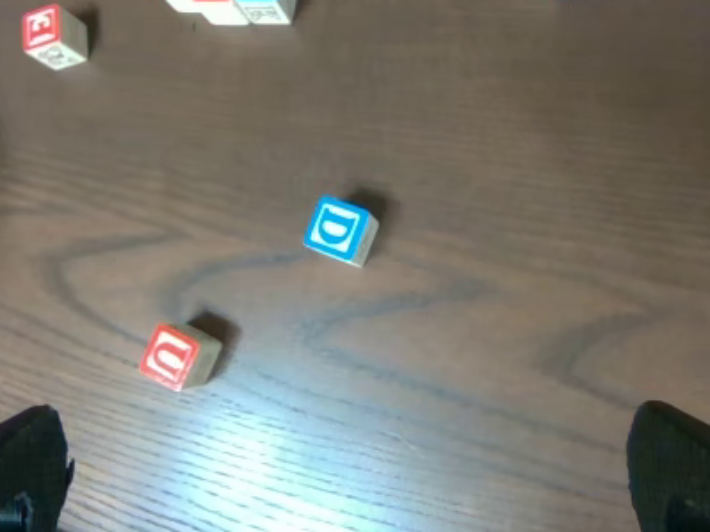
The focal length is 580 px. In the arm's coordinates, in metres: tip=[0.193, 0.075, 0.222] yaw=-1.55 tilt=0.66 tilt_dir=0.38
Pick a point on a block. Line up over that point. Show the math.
Block: pixel (340, 230)
Where the gripper would land: (452, 377)
Gap right in the picture: about -0.054 m
Gap up in the picture: about 0.079 m
Picture right, in the arm's axes = (cos(yaw), sin(yaw)) = (cos(-1.55), sin(-1.55)) = (0.021, -1.000)
Picture up, in the arm's axes = (-sin(yaw), cos(yaw)) = (1.000, 0.021)
Move = gap right * picture right + gap up * picture up = -0.054 * (0.021, -1.000) + 0.079 * (1.000, 0.021) = (0.078, 0.056) m
Target = tip + move = (0.193, 0.075) + (0.078, 0.056) = (0.271, 0.131) m
Distance to move = sqrt(0.078^2 + 0.056^2) = 0.096 m
Lined up before the move (within 0.02 m)? 0.096 >= 0.02, so no
